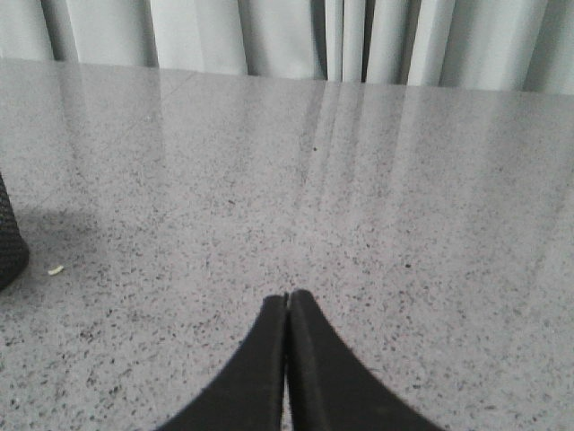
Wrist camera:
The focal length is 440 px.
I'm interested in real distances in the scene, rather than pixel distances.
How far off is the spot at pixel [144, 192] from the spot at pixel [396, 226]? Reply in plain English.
The direct distance between the spot at pixel [396, 226] and the spot at pixel [144, 192] works out to 17.8cm.

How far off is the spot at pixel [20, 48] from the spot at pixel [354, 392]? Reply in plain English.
The direct distance between the spot at pixel [354, 392] and the spot at pixel [20, 48] works out to 73.7cm.

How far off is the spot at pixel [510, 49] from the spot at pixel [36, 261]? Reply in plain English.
The direct distance between the spot at pixel [36, 261] and the spot at pixel [510, 49] works out to 59.4cm.

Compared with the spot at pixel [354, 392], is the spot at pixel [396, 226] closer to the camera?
no

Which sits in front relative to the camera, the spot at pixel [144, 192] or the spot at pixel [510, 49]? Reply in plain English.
Of the spot at pixel [144, 192] and the spot at pixel [510, 49], nearest the camera position is the spot at pixel [144, 192].

